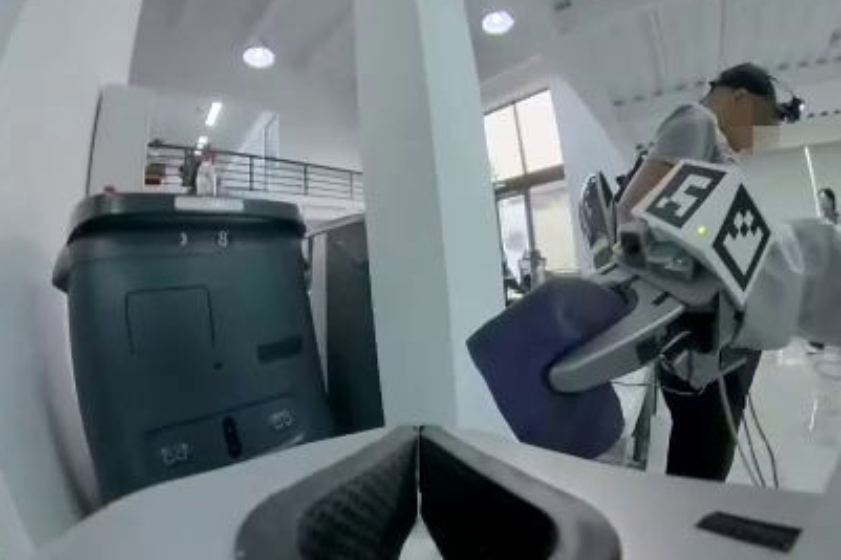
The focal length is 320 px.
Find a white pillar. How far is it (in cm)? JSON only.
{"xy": [424, 158], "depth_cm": 59.2}
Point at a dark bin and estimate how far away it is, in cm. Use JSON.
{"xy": [185, 334], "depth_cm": 50.8}
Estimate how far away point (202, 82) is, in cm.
338.8
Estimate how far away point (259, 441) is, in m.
0.581
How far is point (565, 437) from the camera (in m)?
0.205
